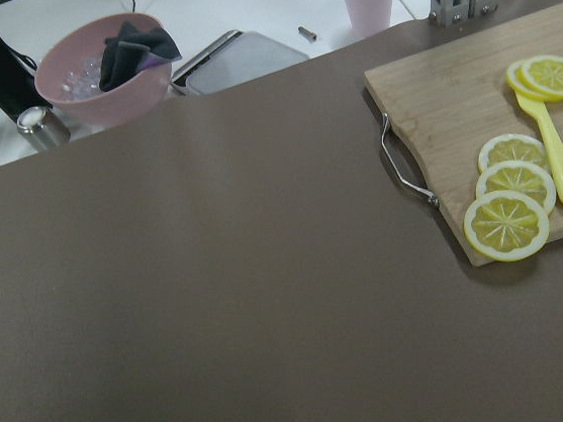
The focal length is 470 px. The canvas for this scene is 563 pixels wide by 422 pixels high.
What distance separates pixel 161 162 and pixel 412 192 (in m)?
0.265

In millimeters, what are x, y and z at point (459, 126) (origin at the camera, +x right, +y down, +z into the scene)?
(159, -76, 418)

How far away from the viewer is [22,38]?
949 mm

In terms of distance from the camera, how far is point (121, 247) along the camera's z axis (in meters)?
0.453

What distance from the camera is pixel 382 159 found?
440mm

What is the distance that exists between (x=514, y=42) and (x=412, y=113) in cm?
13.4

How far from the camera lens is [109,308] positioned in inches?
16.46

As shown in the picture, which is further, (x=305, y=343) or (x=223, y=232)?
(x=223, y=232)

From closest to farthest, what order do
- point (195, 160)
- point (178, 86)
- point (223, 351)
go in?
point (223, 351)
point (195, 160)
point (178, 86)

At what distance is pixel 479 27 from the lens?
499mm

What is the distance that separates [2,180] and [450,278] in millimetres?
496

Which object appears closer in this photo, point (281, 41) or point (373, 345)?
point (373, 345)

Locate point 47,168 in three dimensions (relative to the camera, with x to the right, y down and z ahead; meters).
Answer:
(-0.268, -0.049, 0.541)

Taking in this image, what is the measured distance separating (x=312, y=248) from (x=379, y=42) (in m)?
0.270

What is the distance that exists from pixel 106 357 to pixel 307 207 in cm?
21.3

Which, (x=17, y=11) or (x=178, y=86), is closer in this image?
(x=178, y=86)

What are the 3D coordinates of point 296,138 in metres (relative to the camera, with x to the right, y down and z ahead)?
(0.016, -0.074, 0.479)

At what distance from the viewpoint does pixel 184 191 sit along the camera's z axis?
475 millimetres

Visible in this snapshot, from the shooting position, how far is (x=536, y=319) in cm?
33.1

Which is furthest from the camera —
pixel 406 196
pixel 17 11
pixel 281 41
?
pixel 17 11

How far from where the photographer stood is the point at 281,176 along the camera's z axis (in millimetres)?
457

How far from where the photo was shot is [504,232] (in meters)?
0.348

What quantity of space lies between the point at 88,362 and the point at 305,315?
186mm
